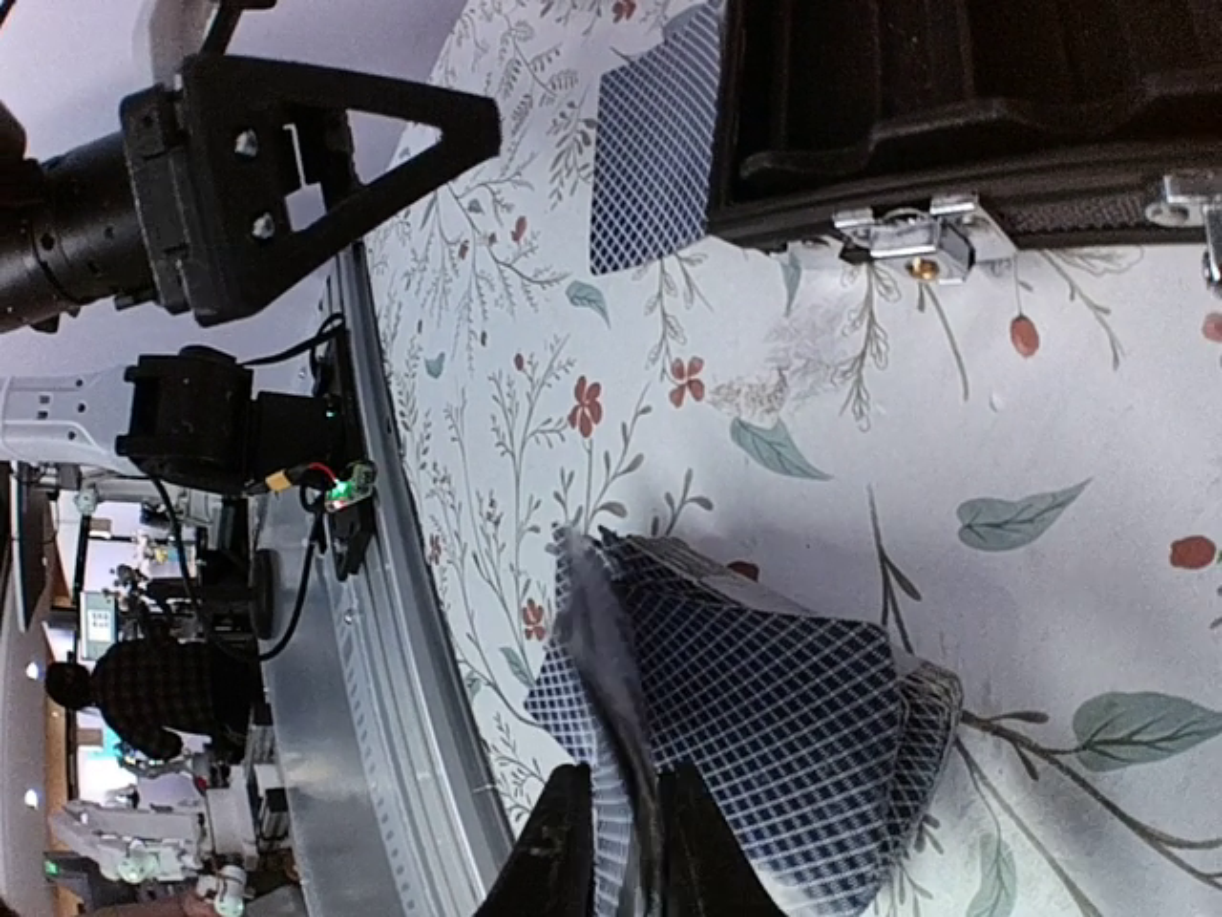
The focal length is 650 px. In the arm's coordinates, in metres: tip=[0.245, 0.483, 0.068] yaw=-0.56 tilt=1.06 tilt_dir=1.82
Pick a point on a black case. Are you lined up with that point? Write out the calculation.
Black case: at (1054, 109)
Where the gripper would land if it went straight down: (737, 756)
Offset right in the picture ≈ 0.074 m
Offset up in the picture ≈ 0.093 m
Picture right, in the arm's axes = (cos(yaw), sin(yaw)) = (cos(-0.56), sin(-0.56)) = (0.847, -0.531)
Picture up, in the arm's axes = (-sin(yaw), cos(yaw)) = (0.531, 0.847)
Move = offset right × picture right + offset up × picture up = 0.074 × (0.847, -0.531) + 0.093 × (0.531, 0.847) = (0.112, 0.039) m
New position = tip + move = (0.245, 0.483) + (0.112, 0.039) = (0.357, 0.522) m
Length of the move = √(0.112² + 0.039²) = 0.119 m
Lined up (within 0.02 m)? 0.119 ≥ 0.02, so no
